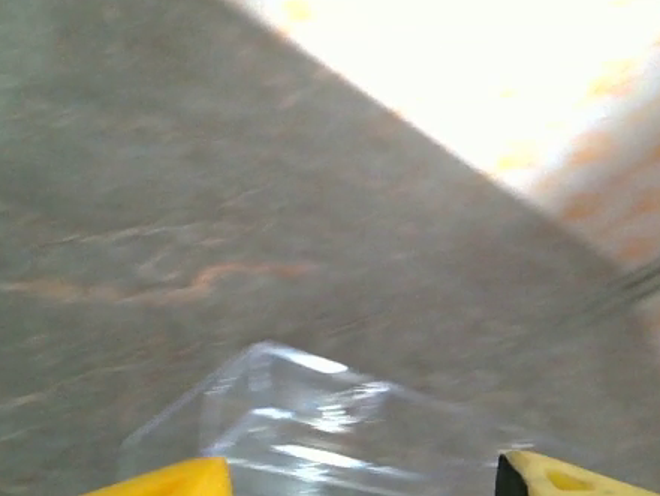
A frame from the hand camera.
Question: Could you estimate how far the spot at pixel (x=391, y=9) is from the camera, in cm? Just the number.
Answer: 51.6

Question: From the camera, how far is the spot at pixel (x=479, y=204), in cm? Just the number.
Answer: 60.9

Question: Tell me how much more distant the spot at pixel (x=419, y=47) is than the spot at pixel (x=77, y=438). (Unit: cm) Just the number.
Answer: 31.3

